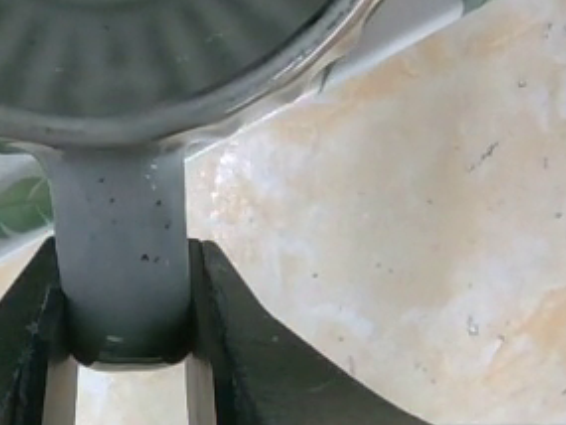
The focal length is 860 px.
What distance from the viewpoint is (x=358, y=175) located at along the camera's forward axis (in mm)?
229

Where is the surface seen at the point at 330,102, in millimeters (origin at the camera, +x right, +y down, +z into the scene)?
(11, -28, 219)

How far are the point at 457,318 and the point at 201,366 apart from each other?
6.05 inches

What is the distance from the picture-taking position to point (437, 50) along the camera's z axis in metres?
0.23

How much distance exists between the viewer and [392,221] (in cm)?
23.9

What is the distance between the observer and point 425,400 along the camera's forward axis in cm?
26.6

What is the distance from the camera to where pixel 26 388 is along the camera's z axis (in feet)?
0.28

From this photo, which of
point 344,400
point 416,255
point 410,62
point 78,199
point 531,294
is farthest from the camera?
point 531,294

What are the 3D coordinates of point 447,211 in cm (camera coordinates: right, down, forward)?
(4.3, -0.1, 24.5)

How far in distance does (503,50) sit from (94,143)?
0.16 m

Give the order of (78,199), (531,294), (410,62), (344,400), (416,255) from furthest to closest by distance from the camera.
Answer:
(531,294) → (416,255) → (410,62) → (78,199) → (344,400)

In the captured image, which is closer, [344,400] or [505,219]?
[344,400]

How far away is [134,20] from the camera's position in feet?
0.36

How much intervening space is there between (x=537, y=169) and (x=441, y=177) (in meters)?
0.03

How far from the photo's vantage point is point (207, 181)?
0.693 ft

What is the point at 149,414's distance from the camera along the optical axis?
0.745 feet

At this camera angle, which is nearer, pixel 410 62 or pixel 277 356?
pixel 277 356

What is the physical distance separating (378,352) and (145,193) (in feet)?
0.51

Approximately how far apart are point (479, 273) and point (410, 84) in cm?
6.3

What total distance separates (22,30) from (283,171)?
120 millimetres

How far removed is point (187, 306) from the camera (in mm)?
123

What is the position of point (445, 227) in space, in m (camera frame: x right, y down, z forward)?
(0.043, 0.004, 0.247)

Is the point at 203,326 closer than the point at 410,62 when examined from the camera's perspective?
Yes
